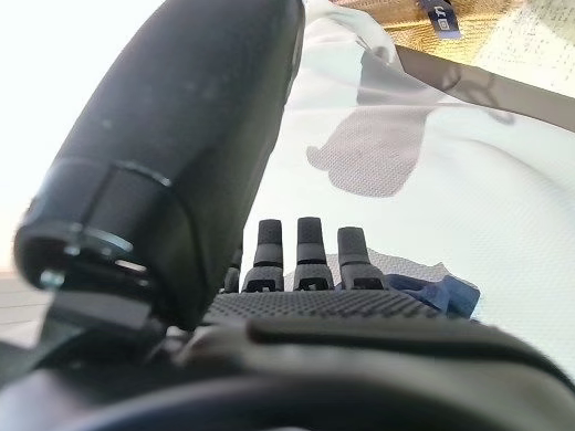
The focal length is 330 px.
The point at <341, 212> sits 0.394m from the camera.
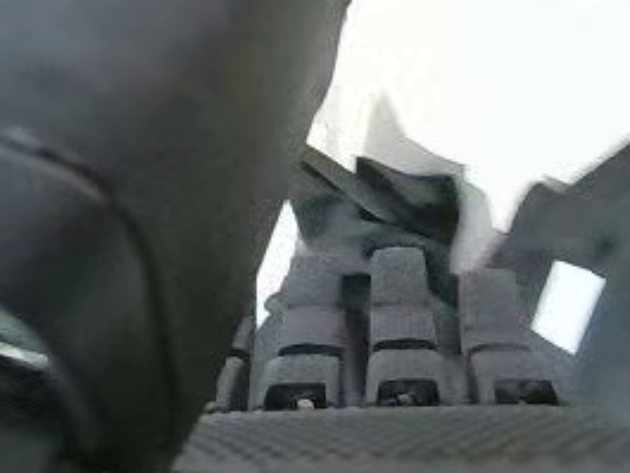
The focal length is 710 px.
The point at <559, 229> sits 0.349m from the camera.
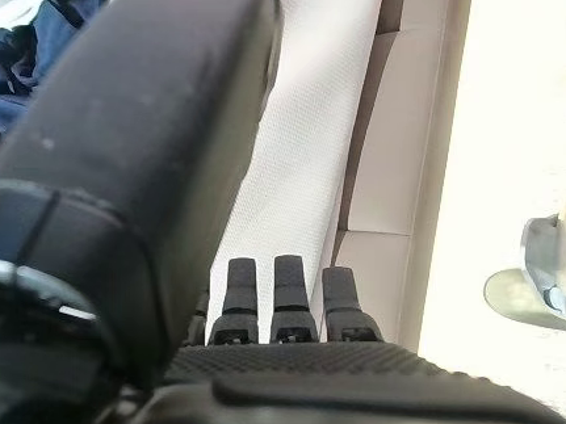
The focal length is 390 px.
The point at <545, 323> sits 0.576m from the camera.
